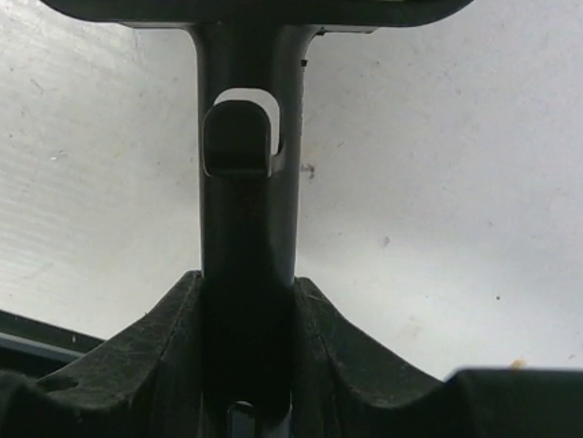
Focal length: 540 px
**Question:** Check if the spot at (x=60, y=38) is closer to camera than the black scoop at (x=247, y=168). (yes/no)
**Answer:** No

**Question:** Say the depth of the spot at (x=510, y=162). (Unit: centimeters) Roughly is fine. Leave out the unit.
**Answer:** 20

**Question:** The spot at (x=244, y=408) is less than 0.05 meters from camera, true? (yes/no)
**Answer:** No

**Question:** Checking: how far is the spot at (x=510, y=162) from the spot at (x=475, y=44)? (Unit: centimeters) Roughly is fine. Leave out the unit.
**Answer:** 5

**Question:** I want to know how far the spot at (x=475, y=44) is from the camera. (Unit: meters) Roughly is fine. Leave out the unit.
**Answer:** 0.17

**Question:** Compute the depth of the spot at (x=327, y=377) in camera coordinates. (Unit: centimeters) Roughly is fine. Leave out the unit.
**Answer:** 8

